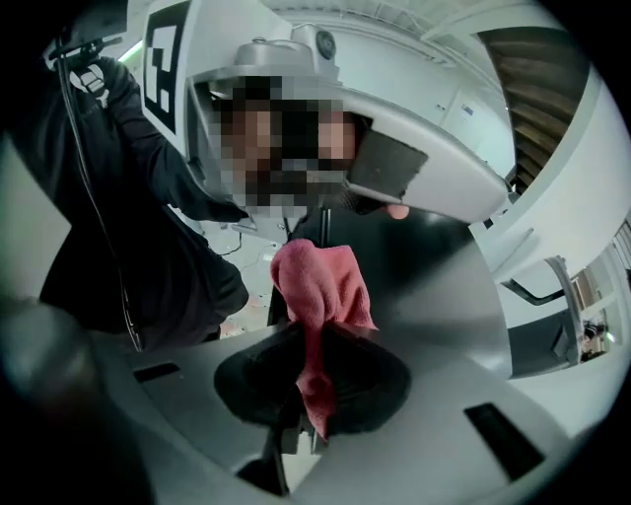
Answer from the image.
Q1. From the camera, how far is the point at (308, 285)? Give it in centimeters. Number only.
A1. 10.4

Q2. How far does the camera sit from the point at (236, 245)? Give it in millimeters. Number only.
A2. 1688

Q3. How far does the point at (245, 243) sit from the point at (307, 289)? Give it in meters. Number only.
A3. 1.786

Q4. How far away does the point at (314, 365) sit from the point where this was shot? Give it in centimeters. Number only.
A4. 10.0

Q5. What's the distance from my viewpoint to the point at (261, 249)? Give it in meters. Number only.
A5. 1.679

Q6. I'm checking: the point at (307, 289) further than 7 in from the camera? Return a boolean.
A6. False

